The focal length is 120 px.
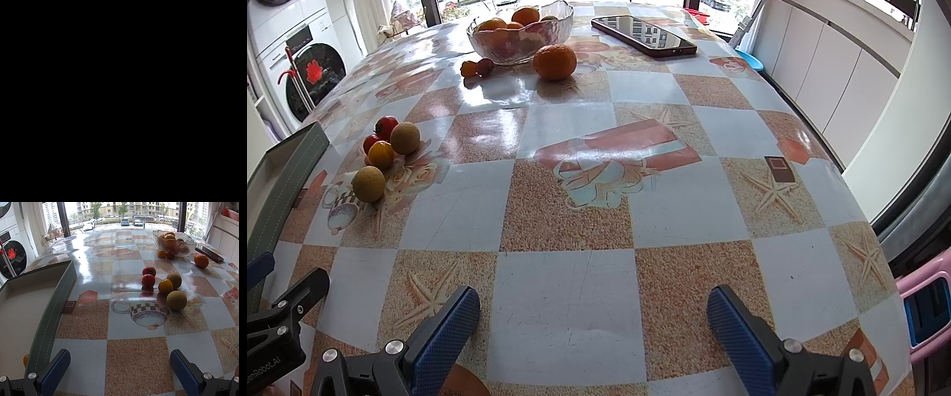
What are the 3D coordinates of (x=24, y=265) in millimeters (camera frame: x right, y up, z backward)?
(-1204, 489, -1163)

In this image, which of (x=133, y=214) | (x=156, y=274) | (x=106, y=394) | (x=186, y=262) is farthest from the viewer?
(x=133, y=214)

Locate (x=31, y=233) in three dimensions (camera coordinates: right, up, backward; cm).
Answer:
(-122.5, 99.8, -118.7)

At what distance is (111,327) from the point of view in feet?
0.452

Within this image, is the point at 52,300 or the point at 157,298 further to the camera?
the point at 157,298

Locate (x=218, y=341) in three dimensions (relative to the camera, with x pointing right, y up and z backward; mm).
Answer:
(126, -49, -108)

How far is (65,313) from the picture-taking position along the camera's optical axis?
159mm

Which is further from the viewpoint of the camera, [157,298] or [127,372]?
[157,298]

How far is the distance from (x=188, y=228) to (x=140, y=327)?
7.556ft

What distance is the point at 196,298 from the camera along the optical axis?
0.542ft

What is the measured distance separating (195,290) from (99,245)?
309mm

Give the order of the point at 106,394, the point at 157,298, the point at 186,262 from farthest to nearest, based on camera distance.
1. the point at 186,262
2. the point at 157,298
3. the point at 106,394

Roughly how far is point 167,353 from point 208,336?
65mm

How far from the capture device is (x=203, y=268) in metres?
0.240

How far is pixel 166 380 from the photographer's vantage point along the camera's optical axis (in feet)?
0.290

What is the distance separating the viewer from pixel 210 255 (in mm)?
299

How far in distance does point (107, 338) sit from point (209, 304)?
16.5 cm

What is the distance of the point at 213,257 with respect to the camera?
0.291 meters

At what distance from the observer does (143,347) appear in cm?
11.7

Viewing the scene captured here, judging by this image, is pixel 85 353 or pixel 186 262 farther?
pixel 186 262

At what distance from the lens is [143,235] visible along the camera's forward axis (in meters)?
0.440

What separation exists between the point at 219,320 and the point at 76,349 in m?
0.197

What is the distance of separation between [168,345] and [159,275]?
13.6 centimetres
